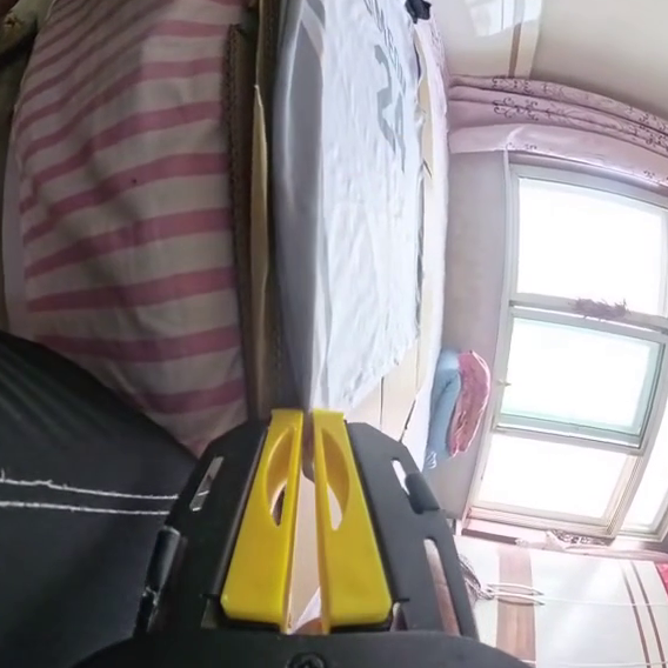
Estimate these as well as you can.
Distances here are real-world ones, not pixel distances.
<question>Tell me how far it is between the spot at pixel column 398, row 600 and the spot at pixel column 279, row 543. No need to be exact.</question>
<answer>3 centimetres.</answer>
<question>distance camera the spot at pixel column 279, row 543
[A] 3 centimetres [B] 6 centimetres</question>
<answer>[B] 6 centimetres</answer>
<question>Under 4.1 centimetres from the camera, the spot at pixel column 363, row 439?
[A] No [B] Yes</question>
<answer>[A] No</answer>
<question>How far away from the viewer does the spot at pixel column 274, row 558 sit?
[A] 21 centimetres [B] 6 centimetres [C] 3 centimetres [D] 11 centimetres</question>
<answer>[B] 6 centimetres</answer>
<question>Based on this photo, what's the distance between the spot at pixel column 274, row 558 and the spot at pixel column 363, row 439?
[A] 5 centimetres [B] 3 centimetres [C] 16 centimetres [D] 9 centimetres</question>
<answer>[A] 5 centimetres</answer>
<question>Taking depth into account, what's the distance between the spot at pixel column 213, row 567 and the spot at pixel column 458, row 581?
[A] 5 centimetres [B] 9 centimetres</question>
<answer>[A] 5 centimetres</answer>
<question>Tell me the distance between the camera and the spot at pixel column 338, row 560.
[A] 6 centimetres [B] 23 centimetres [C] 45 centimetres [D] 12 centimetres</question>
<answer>[A] 6 centimetres</answer>
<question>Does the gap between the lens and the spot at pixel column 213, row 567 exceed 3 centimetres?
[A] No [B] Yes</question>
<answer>[B] Yes</answer>
